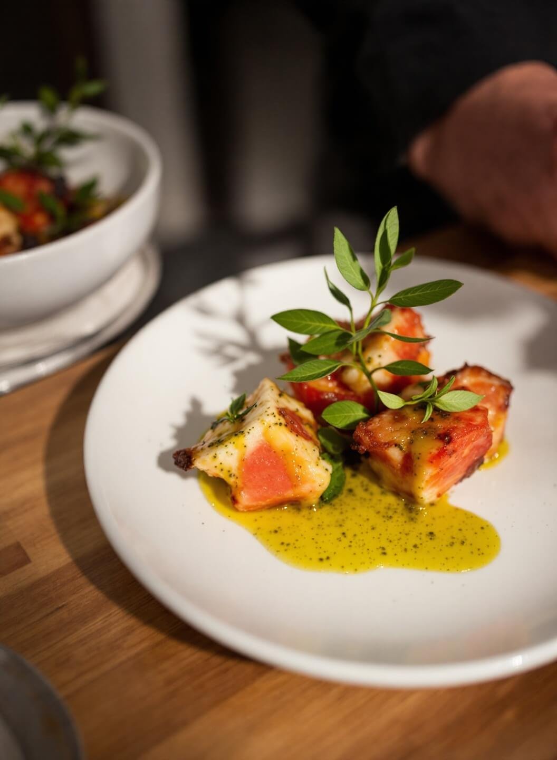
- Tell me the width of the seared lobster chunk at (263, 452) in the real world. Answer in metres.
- 0.060 m
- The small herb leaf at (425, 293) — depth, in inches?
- 16.6 in
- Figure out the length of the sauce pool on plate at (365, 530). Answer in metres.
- 0.114 m
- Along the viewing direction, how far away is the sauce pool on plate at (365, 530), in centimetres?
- 42.3 cm
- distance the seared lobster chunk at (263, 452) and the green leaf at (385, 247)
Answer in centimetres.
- 9.3 cm
